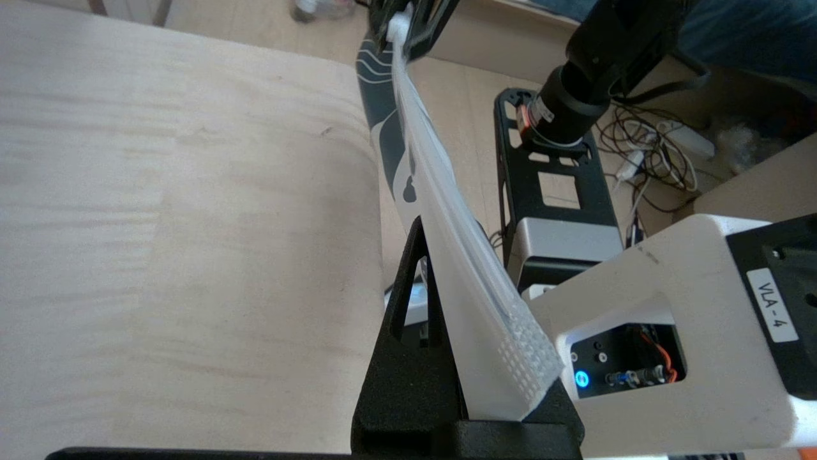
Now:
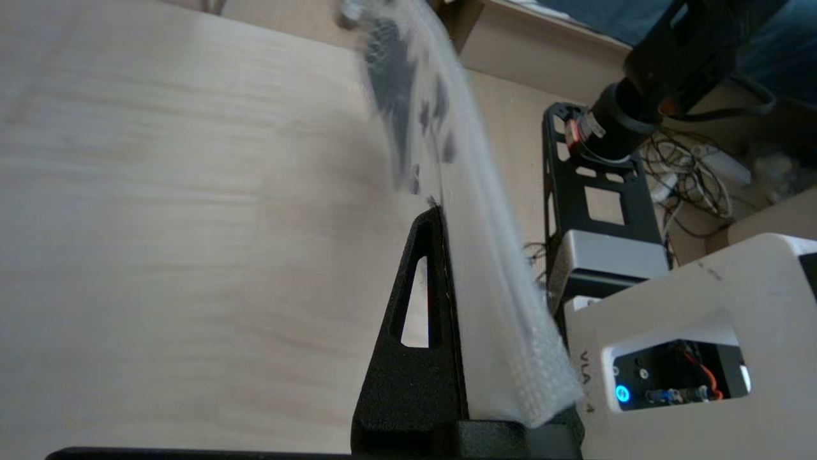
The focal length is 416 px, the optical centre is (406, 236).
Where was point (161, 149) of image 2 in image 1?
[43, 169]
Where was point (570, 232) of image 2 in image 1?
[524, 220]
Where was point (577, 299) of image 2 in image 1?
[533, 287]
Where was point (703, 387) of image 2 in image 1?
[659, 366]
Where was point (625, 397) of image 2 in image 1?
[585, 382]
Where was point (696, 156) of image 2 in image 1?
[661, 133]
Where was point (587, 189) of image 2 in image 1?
[541, 175]
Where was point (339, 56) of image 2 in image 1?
[255, 55]
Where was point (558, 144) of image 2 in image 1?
[510, 131]
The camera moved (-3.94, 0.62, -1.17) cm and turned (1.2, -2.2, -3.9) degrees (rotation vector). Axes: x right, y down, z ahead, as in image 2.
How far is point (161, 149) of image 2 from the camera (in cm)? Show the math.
Match in image 1: (43, 169)
Lens distortion: small
With the camera's turn undone = (43, 169) rotated by (-1.2, 2.2, 3.9) degrees = (76, 157)
Disparity in x = 76 - 161 = -85 px
Pixels from centre = 76 - 406 = -330 px
Depth = (focal length * move right - pixels from centre * move ahead) / disparity = (416 * (-3.94) - (-330) * (-1.17)) / (-85) = (-1639.04 - 386.1) / (-85) = -2025.14 / (-85) = 23.8 cm
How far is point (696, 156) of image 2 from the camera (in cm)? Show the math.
Match in image 1: (661, 133)
Lens distortion: small
With the camera's turn undone = (661, 133) rotated by (-1.2, 2.2, 3.9) degrees = (689, 158)
Disparity in x = 689 - 696 = -7 px, too small to triangulate
Estimated depth: about 156.8 cm
